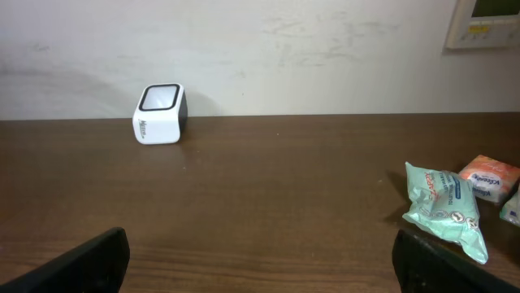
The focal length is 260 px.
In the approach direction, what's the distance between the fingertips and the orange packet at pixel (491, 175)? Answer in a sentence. Along where the gripper points, the separation between its tips and the orange packet at pixel (491, 175) is 23.2 cm.
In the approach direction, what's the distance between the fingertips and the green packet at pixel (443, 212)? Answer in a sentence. Along where the gripper points, the separation between its tips and the green packet at pixel (443, 212) is 16.0 cm.
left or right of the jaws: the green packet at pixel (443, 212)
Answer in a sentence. Relative to the gripper, the green packet at pixel (443, 212) is on the right.
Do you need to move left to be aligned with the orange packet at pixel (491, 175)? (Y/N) N.
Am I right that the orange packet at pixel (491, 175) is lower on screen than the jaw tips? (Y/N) N.
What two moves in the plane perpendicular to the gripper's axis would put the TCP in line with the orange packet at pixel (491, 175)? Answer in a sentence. To center the orange packet at pixel (491, 175) on the tool axis, the gripper moves 31.2 cm right and 11.0 cm down.
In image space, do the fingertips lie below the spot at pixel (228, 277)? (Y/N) N.
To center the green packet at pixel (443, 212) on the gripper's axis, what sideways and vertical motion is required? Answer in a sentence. The alignment correction needed for the green packet at pixel (443, 212) in the tool frame is 20.3 cm right and 11.5 cm down.
